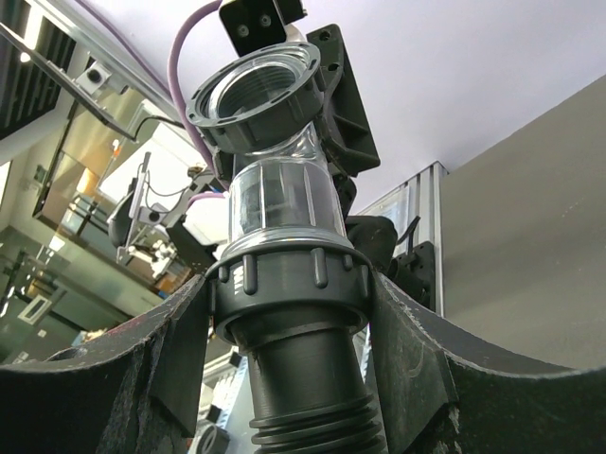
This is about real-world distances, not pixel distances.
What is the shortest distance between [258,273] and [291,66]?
0.101 meters

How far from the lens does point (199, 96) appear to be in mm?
180

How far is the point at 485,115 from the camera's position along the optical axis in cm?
61.4

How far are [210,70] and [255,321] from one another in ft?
2.216

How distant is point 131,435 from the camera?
0.209 feet

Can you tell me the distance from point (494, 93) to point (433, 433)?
2.098 ft

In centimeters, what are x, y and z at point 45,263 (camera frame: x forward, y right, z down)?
(402.3, -281.7, 36.5)

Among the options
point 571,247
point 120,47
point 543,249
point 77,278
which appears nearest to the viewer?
point 571,247

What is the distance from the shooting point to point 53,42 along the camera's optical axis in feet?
9.990

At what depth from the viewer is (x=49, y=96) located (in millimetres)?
3609

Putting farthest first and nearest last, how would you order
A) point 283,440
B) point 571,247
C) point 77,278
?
point 77,278
point 571,247
point 283,440

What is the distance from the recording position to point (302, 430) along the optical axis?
10.5cm

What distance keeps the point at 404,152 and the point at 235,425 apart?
0.577 m

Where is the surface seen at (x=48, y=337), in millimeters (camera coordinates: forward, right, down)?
(3996, -2769, 1168)

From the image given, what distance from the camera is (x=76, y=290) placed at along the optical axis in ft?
13.573

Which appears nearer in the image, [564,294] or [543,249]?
[564,294]

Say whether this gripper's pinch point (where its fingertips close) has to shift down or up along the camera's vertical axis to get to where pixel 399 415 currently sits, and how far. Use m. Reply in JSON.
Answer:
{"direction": "down", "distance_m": 0.027}

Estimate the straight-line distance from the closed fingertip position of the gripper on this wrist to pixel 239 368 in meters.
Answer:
0.684

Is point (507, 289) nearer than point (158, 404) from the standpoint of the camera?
No

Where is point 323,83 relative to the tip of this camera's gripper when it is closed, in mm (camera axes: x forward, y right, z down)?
(19, 13, -87)

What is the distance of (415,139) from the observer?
2.218ft

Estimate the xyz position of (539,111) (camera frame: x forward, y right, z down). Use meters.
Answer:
(0.580, 0.374, -0.188)

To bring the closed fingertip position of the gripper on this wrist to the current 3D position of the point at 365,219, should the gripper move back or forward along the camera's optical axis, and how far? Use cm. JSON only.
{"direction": "forward", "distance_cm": 29.1}

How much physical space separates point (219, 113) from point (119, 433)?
0.141 metres

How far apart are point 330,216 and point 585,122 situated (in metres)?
0.480

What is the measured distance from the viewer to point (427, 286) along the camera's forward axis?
1.569 feet

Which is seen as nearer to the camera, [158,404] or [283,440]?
[158,404]
